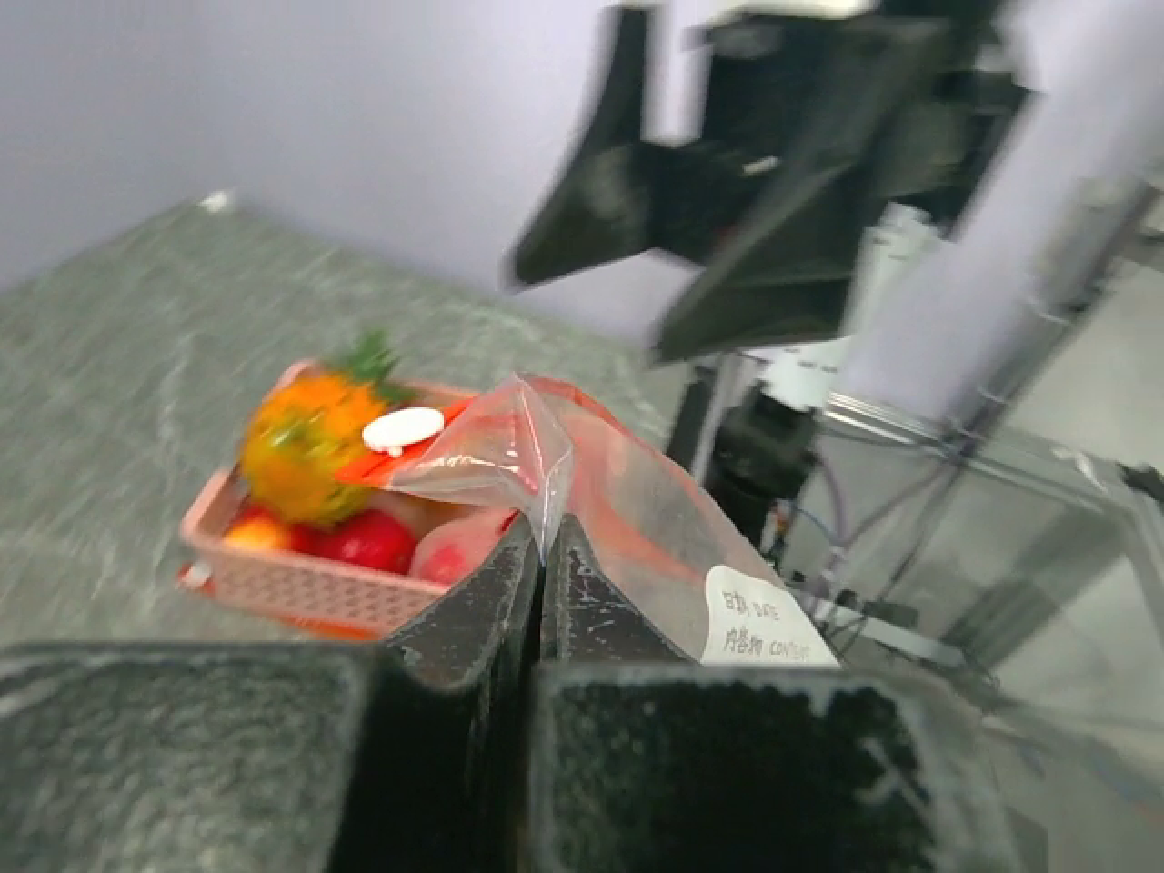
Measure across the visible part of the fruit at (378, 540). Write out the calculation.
Physical span ≈ 5.9 cm
Edge pixels: (332, 529), (414, 549)
Apparent span = √((414 - 332)² + (549 - 529)²) = 84 px
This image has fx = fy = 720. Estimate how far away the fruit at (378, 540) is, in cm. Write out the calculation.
Distance = focal length × physical span / apparent span = 720 × 5.9 / 84 = 50.6 cm
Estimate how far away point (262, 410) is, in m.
0.471
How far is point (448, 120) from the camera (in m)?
0.828
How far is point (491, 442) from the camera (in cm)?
14.7
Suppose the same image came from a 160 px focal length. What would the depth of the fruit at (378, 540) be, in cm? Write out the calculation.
Distance = focal length × physical span / apparent span = 160 × 5.9 / 84 = 11.2 cm
